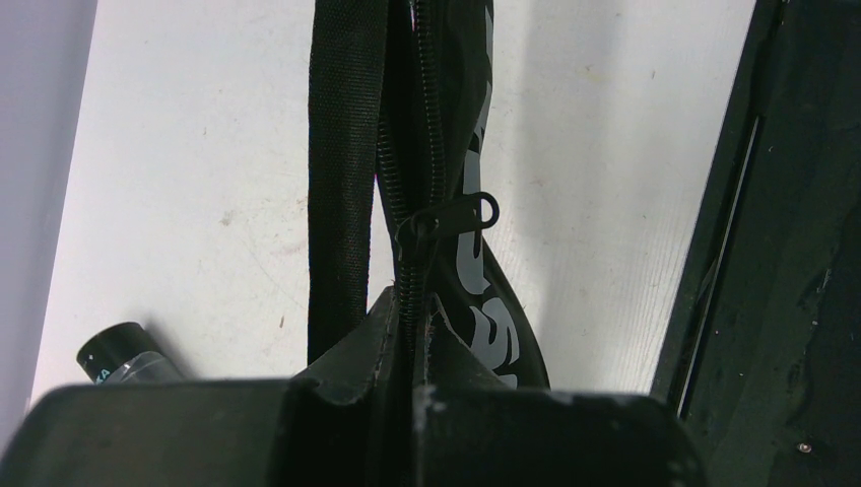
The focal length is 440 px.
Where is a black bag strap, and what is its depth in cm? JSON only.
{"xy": [348, 38], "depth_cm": 10.6}
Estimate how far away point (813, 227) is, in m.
0.32
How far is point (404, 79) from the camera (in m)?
0.12
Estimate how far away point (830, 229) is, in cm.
31.2
